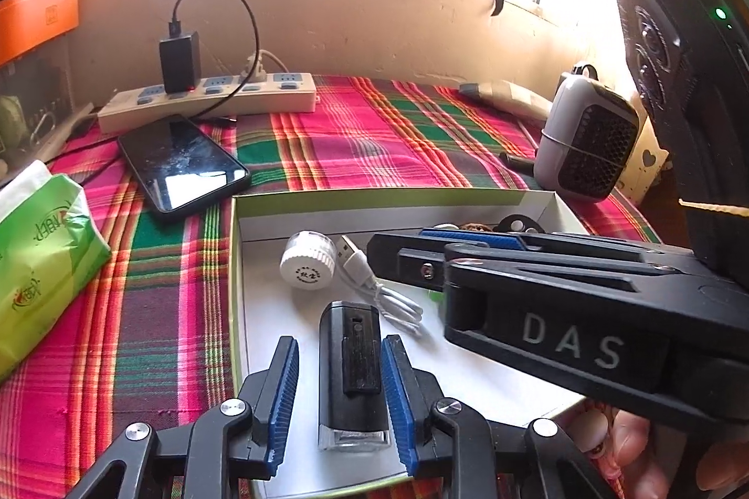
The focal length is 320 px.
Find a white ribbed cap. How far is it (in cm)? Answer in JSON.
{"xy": [308, 259], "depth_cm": 15.3}
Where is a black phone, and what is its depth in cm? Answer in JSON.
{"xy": [182, 172], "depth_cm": 21.8}
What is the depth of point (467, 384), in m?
0.146
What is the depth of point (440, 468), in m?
0.064
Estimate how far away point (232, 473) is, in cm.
6.1
